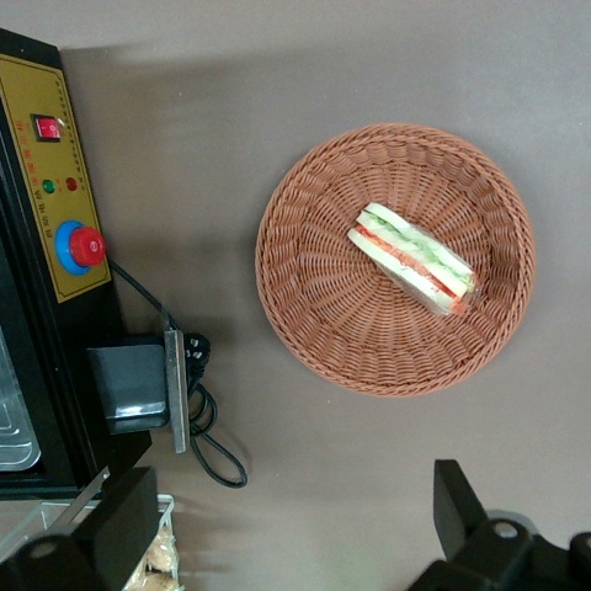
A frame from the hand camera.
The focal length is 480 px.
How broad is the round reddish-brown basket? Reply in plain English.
That'd be about 29.0 centimeters.
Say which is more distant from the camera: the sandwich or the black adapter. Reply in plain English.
Looks like the black adapter.
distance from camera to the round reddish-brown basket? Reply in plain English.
It's 55.2 centimeters away.
